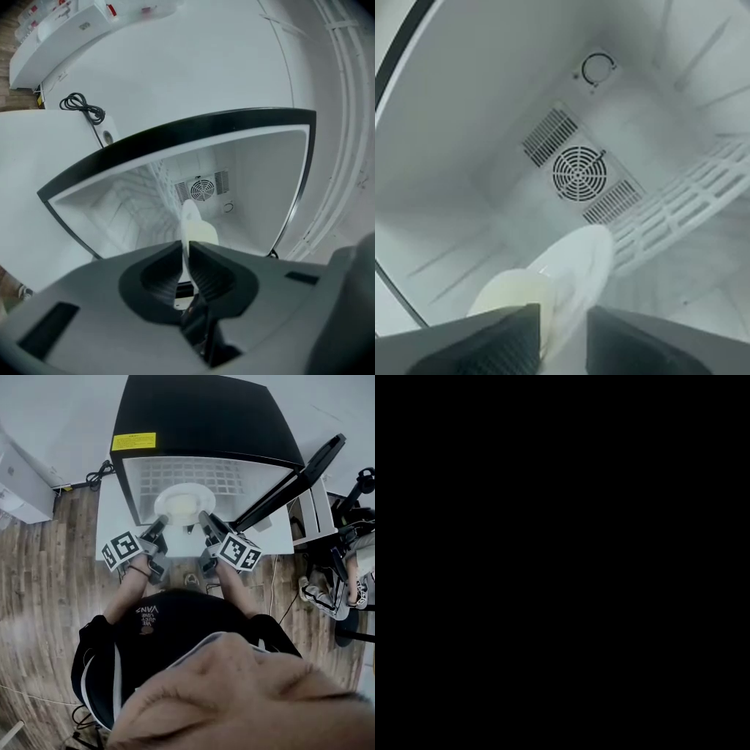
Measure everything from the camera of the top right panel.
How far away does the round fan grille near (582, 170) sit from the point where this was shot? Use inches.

12.8 in

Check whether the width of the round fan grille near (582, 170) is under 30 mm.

no

